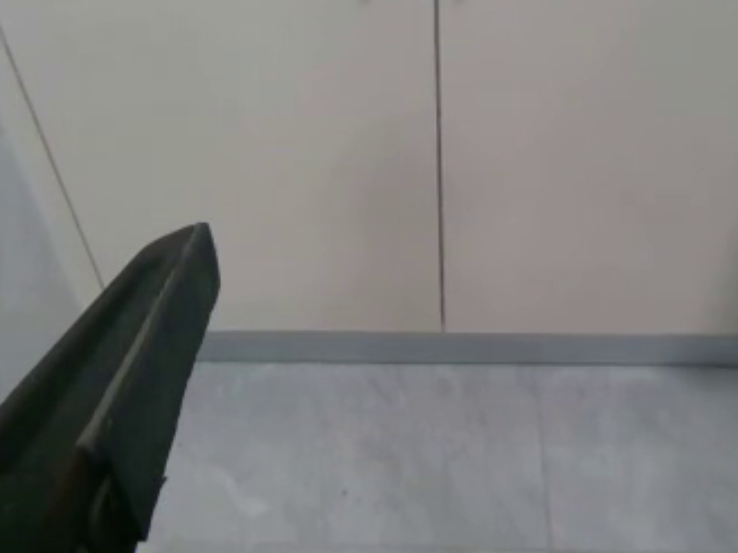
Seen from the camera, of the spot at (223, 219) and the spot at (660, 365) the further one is the spot at (660, 365).
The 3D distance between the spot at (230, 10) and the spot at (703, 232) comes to 54.7 cm.
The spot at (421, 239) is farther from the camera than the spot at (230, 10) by 15.4 cm.
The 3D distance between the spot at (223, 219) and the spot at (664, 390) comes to 62.9 cm.
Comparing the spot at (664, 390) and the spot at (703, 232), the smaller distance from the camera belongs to the spot at (703, 232).
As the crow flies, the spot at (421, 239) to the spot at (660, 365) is 43.1 cm.
